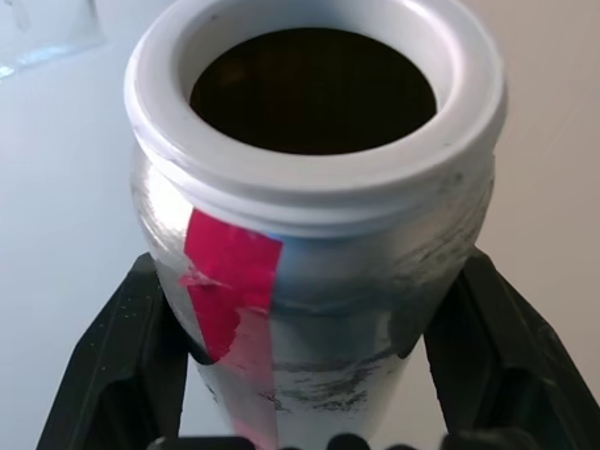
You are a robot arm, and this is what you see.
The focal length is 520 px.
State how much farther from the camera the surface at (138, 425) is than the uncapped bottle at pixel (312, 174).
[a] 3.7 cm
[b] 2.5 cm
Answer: b
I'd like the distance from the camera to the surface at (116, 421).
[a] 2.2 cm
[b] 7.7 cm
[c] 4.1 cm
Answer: b
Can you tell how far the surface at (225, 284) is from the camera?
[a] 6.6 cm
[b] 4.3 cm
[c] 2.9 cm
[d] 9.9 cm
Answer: a
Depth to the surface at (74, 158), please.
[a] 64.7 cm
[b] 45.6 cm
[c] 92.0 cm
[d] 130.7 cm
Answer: b
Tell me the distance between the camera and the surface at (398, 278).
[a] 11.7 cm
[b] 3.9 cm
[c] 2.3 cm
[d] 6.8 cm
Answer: d
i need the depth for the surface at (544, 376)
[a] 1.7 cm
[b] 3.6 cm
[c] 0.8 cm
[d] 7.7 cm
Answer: d
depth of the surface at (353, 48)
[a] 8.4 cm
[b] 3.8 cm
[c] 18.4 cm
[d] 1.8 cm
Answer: a
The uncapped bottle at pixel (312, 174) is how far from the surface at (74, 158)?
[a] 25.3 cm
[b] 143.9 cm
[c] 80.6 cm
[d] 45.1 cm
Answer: d
